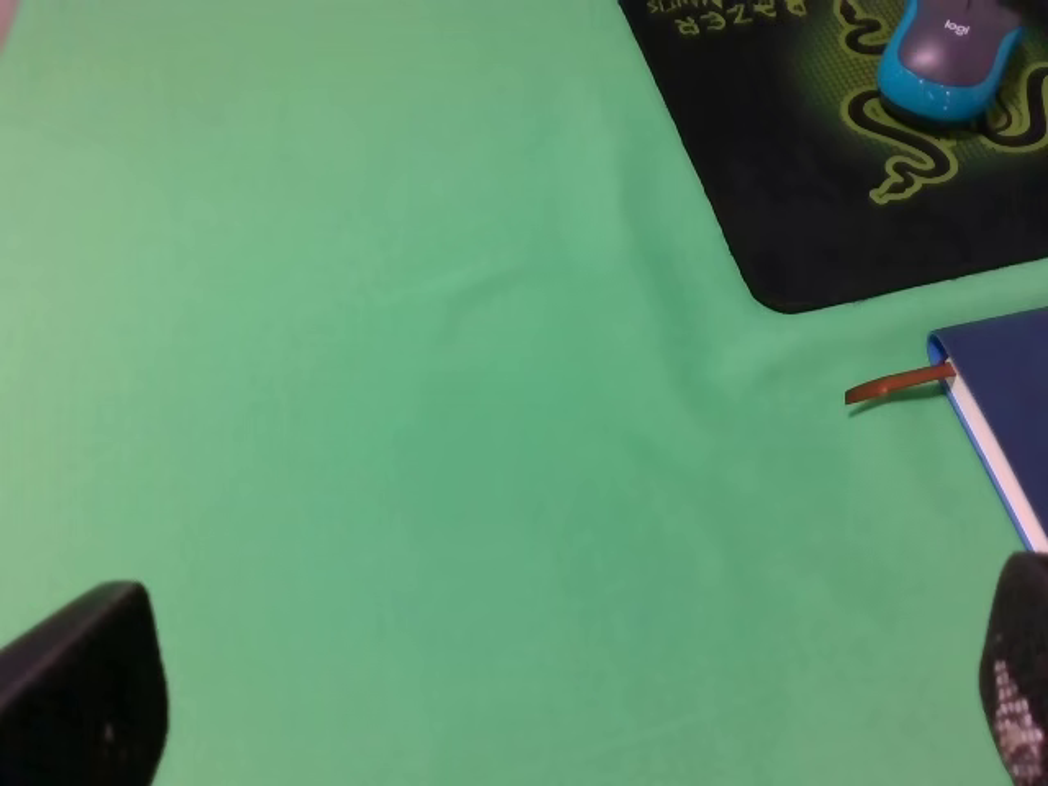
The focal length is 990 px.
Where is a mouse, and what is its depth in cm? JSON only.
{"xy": [947, 53], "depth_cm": 46.8}
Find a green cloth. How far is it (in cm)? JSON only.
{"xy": [395, 364], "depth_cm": 42.2}
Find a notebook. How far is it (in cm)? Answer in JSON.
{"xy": [991, 361], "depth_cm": 40.5}
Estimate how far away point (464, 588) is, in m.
0.369
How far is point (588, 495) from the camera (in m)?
0.389
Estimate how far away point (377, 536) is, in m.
0.380
